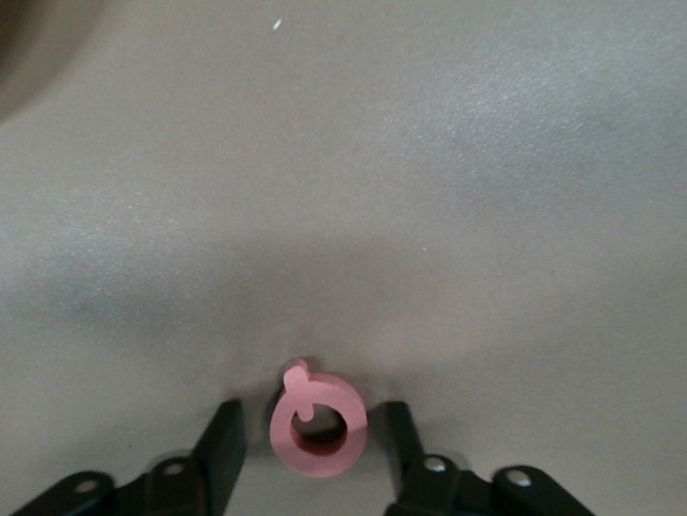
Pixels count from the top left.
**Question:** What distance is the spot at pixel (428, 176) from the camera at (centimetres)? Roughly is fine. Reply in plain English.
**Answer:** Depth: 14 cm.

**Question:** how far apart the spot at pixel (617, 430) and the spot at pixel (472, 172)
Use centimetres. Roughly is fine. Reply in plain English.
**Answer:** Around 10 cm.

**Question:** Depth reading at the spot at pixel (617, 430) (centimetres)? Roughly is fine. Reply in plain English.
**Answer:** Maybe 15 cm.

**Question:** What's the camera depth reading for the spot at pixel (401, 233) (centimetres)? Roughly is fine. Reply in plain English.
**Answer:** Maybe 15 cm.

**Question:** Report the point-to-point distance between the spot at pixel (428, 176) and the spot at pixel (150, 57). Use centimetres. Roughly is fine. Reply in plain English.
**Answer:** approx 10 cm

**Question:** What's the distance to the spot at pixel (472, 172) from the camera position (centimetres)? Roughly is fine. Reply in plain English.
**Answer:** Roughly 14 cm.

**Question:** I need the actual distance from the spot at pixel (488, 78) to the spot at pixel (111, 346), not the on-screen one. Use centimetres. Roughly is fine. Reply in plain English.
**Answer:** That's roughly 15 cm.

